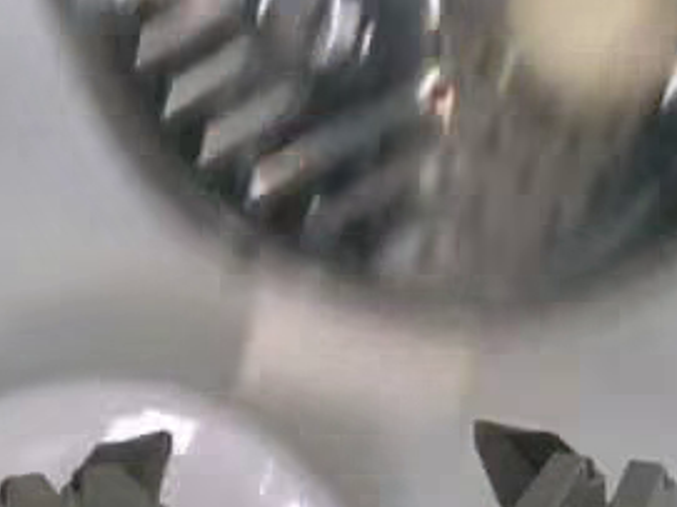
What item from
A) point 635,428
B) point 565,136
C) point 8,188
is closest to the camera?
point 565,136

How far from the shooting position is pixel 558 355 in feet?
1.630

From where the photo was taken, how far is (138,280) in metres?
0.465

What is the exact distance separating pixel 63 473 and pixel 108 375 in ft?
0.188

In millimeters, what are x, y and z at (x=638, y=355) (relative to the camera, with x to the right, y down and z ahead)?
(180, 62, 504)

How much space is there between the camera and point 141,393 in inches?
17.74

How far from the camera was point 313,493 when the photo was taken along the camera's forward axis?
18.01 inches

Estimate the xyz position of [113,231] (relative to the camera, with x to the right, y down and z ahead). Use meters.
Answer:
(-0.127, -0.012, 0.463)

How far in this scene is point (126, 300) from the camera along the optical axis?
46.3cm

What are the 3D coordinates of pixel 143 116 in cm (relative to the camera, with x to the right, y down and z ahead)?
(-7.4, -5.2, 31.0)

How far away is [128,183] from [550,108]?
0.243 m

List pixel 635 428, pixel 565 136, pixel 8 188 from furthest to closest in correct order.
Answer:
pixel 635 428 → pixel 8 188 → pixel 565 136

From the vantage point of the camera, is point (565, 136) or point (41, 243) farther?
point (41, 243)

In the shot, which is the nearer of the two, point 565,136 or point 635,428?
point 565,136

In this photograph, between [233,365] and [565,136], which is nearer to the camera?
[565,136]

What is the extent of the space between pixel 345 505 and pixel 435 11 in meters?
0.285

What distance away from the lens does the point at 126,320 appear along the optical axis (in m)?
0.463

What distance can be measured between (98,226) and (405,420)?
0.684ft

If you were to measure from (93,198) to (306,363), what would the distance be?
152 millimetres

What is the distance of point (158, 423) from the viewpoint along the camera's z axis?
45.0 cm

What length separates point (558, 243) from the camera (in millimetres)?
323

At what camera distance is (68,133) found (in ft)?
1.513

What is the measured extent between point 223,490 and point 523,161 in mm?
252
